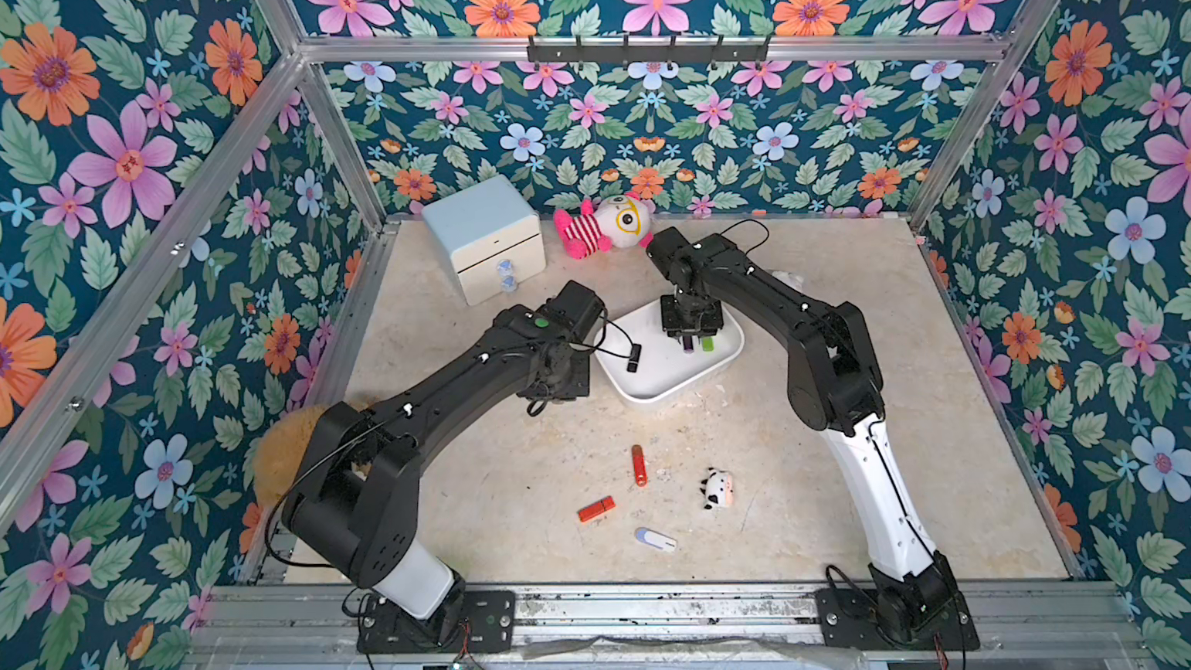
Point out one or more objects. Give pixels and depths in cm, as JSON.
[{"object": "red rounded usb drive", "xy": [637, 451], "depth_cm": 90.0}, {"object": "red rectangular usb drive", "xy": [605, 505], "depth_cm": 85.0}, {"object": "white mini drawer cabinet", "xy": [493, 239], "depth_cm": 100.7}, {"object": "small cow plush toy", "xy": [717, 486], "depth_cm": 84.7}, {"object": "white blue usb drive", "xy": [643, 533], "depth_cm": 82.3}, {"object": "black hook rail", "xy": [716, 52], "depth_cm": 94.3}]
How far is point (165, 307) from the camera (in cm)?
71.7
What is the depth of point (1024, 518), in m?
0.837
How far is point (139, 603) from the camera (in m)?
0.671
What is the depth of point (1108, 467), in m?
0.794
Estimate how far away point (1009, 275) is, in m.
0.989
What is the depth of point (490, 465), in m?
0.892
